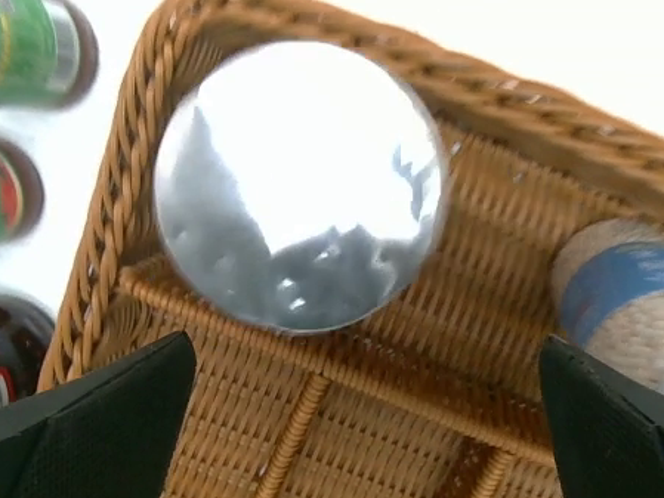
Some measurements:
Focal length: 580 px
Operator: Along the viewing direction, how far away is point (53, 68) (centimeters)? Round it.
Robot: Approx. 25 cm
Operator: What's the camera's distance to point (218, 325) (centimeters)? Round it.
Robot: Approx. 23 cm
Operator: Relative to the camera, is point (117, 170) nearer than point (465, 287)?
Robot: Yep
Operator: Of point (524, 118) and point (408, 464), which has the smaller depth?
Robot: Point (524, 118)
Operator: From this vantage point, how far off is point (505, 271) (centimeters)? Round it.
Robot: Approx. 27 cm
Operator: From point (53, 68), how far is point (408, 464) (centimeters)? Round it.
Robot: Approx. 24 cm
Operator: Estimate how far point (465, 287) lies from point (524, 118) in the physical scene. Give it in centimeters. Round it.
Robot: Approx. 10 cm
